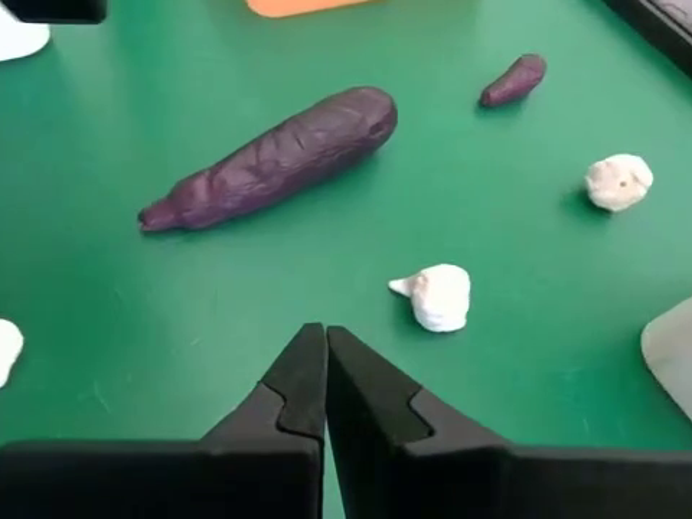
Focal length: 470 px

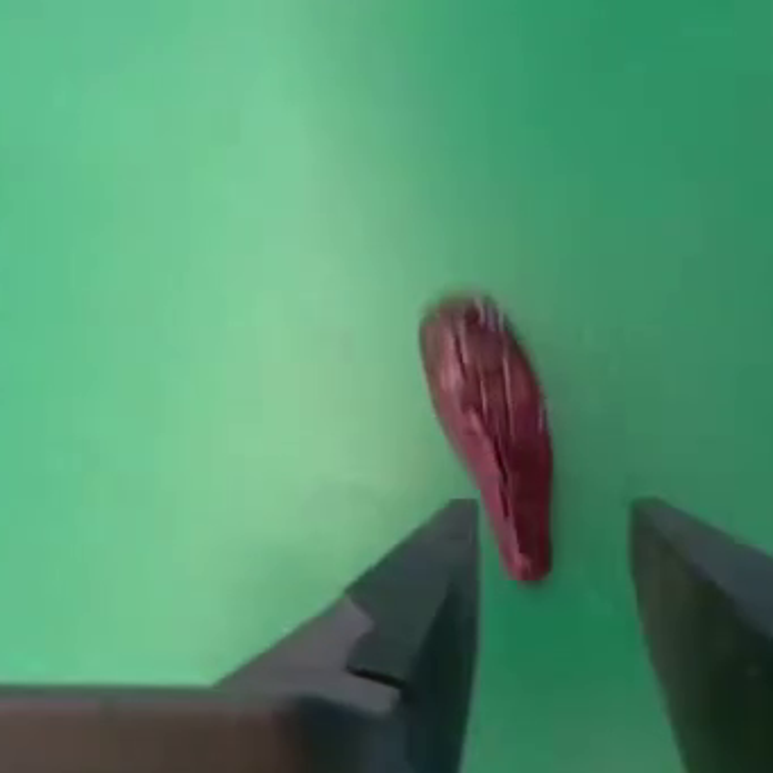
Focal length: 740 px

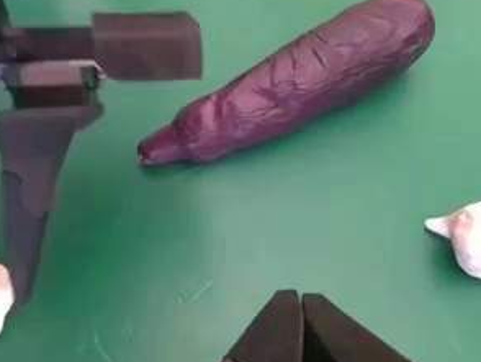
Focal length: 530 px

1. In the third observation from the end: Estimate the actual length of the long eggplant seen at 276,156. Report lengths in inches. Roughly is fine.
The longest visible dimension of the long eggplant seen at 276,156 is 6 in.
